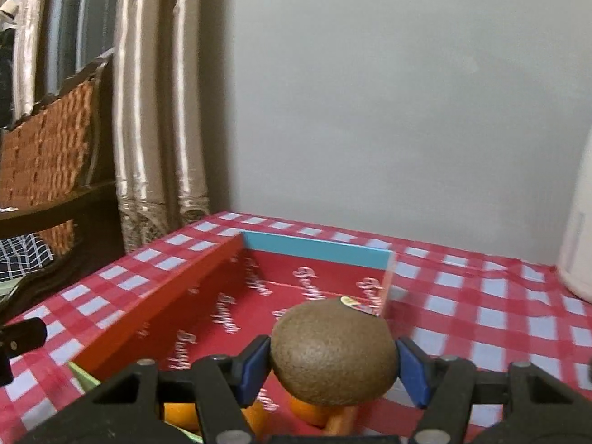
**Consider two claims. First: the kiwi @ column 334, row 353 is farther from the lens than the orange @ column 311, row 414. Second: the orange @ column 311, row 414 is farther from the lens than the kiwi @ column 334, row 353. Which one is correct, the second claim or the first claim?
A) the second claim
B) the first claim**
A

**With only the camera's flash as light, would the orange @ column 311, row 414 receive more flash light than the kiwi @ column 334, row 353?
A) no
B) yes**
A

